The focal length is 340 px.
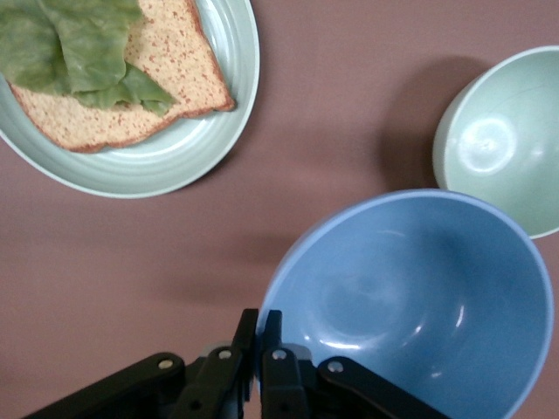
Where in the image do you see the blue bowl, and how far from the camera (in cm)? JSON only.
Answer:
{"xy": [410, 306], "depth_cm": 19.3}

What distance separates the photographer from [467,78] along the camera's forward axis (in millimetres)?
274

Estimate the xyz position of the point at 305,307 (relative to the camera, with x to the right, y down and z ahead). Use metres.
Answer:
(0.013, 0.052, 0.186)

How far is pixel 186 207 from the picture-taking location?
28.5cm

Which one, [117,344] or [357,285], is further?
[117,344]

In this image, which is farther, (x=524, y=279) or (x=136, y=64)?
(x=136, y=64)

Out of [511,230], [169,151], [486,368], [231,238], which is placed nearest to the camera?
[511,230]

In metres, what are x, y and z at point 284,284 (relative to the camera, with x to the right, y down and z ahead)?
(0.001, 0.035, 0.168)

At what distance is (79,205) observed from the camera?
279mm

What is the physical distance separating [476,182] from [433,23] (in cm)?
13.3

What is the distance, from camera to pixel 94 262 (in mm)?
292

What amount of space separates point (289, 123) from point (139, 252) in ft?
0.556

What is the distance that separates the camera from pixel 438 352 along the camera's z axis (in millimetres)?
184

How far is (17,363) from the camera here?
313mm

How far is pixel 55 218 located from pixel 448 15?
0.356 meters

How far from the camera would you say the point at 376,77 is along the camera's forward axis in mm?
269

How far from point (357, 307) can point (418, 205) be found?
0.071 meters

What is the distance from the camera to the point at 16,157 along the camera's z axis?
0.266 metres
